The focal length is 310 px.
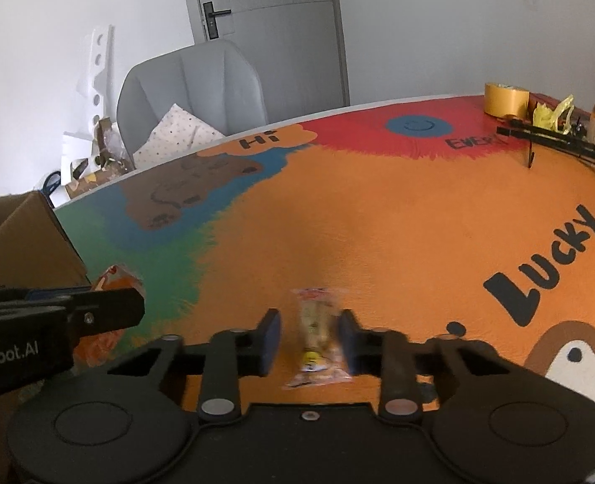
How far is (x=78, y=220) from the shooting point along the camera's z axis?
1.116 ft

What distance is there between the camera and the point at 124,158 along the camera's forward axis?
1.471 metres

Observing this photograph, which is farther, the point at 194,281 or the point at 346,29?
the point at 346,29

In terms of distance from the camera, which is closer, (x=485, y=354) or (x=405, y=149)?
(x=485, y=354)

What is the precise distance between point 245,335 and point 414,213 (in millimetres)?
190

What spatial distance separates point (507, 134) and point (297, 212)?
0.303 meters

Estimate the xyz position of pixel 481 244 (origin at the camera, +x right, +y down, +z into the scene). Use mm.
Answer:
(134, 2, 201)

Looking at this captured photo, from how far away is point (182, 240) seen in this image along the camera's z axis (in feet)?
0.859

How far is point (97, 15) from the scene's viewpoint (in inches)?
44.36

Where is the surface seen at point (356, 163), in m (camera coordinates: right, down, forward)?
(0.062, -0.083, 0.320)

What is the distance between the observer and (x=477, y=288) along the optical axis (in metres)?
0.173

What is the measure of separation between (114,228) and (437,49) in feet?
4.006

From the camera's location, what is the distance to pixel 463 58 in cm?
84.9

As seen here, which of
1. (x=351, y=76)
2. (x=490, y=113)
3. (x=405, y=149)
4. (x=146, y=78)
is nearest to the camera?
(x=405, y=149)

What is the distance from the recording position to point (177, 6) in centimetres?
127.8

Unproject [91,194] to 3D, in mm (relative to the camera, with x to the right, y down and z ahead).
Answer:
(-316, -72, 400)

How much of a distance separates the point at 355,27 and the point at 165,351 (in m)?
1.896

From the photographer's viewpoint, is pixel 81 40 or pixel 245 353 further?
pixel 81 40

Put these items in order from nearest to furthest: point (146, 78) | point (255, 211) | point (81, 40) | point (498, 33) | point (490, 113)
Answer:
point (255, 211) → point (490, 113) → point (498, 33) → point (146, 78) → point (81, 40)

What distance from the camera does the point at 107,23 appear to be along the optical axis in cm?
118.1

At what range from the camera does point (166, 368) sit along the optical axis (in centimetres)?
7.0

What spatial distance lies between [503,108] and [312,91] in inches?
64.64

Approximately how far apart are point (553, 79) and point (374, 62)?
1.058m
